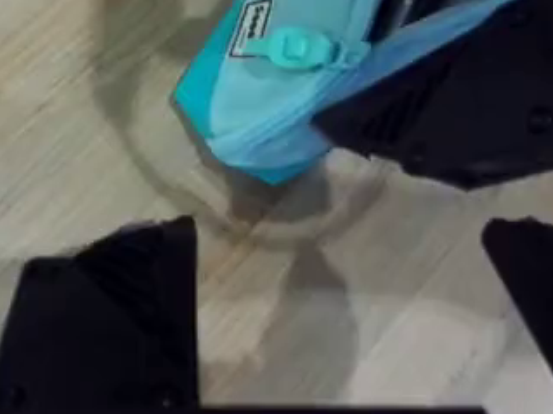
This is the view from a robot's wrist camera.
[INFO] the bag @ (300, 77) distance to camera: 10.6 in
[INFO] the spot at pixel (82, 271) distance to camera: 5.1 in
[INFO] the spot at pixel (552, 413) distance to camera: 15.2 in
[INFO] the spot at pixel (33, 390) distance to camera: 4.0 in
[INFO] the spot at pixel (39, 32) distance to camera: 12.1 in
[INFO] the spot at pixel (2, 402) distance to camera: 4.0 in
